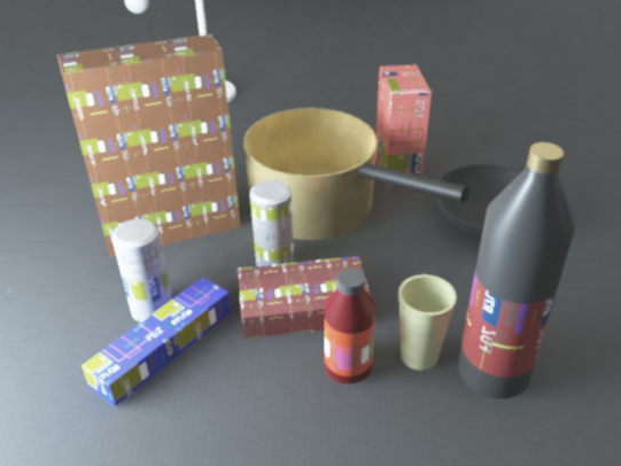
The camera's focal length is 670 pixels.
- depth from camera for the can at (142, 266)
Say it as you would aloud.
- Eight hundred nine millimetres
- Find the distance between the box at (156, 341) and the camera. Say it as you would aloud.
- Seven hundred ninety-six millimetres
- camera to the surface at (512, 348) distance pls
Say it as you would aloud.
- Seven hundred eleven millimetres
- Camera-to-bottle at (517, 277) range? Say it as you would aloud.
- Six hundred forty-nine millimetres
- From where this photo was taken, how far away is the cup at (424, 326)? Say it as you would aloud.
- Seven hundred forty-four millimetres
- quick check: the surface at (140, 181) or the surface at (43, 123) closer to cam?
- The surface at (140, 181)
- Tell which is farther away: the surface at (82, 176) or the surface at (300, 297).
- The surface at (82, 176)
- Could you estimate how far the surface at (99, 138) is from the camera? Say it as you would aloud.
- Eight hundred sixty-two millimetres
